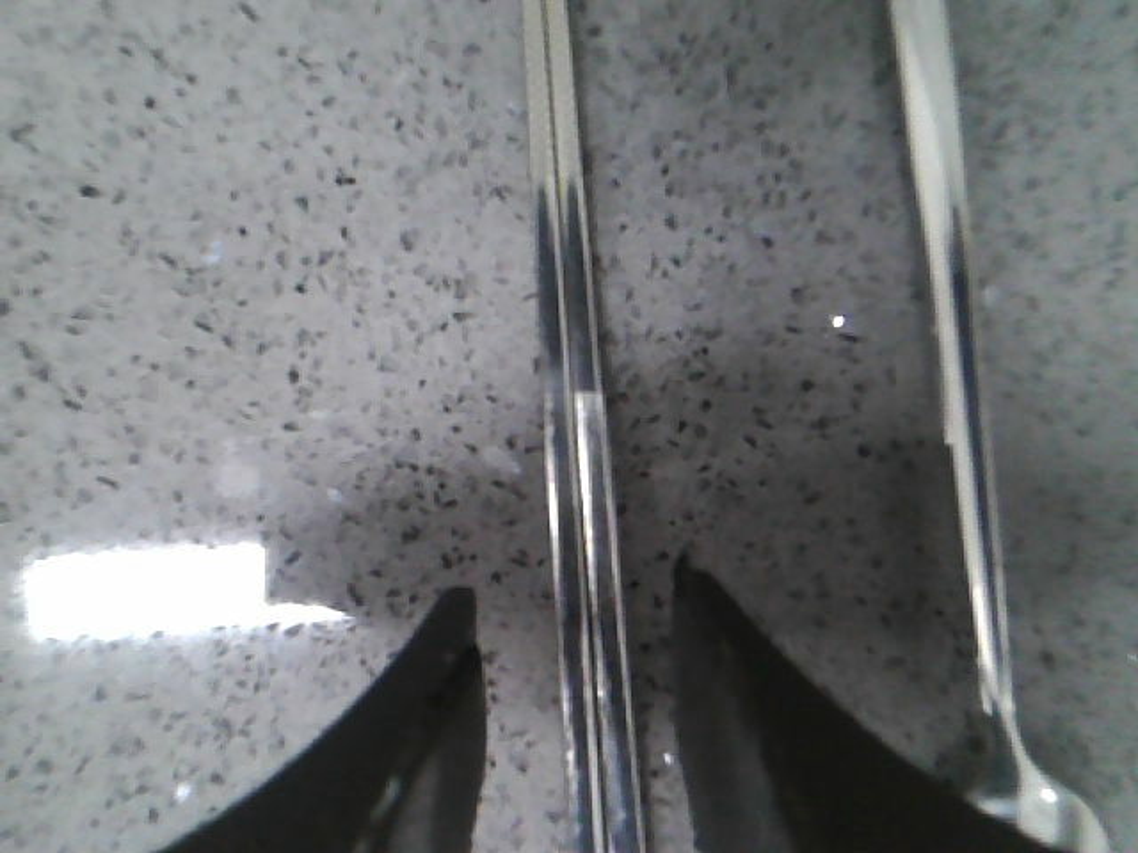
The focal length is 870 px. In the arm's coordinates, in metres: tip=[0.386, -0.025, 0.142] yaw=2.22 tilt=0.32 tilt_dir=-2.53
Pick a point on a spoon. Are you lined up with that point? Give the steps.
Spoon: pixel (1014, 789)
Going straight down, the gripper lands at: (581, 588)
Gap right in the image ≈ 0.072 m
Gap up in the image ≈ -0.036 m
Image right, in the arm's axes = (cos(yaw), sin(yaw)) = (cos(2.22), sin(2.22)) = (-0.605, 0.797)
Image up, in the arm's axes = (-sin(yaw), cos(yaw)) = (-0.797, -0.605)
Move = gap right × image right + gap up × image up = 0.072 × (-0.605, 0.797) + (-0.036) × (-0.797, -0.605) = (-0.015, 0.079) m
New position = tip + move = (0.386, -0.025) + (-0.015, 0.079) = (0.371, 0.054) m
Distance to move = √((-0.015)² + 0.079²) = 0.080 m
Lined up (within 0.02 m)? 0.080 ≥ 0.02, so no
